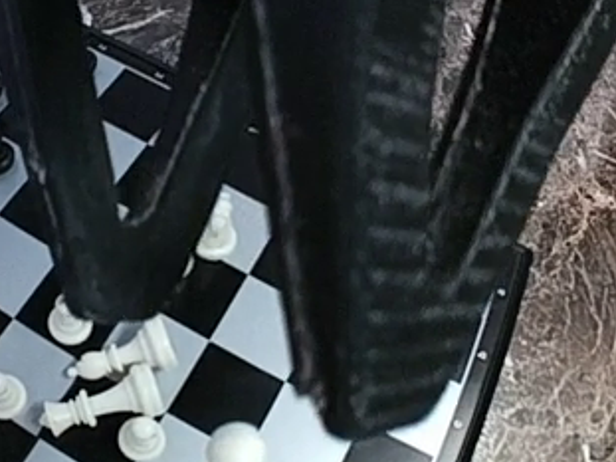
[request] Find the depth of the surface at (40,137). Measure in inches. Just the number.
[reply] 3.3
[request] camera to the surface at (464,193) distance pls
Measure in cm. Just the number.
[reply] 6.7
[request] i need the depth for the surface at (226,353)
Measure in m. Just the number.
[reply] 0.244
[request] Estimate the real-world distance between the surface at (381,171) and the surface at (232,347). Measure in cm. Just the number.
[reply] 20.3
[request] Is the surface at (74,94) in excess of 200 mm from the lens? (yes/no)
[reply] No
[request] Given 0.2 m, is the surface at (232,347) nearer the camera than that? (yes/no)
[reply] No
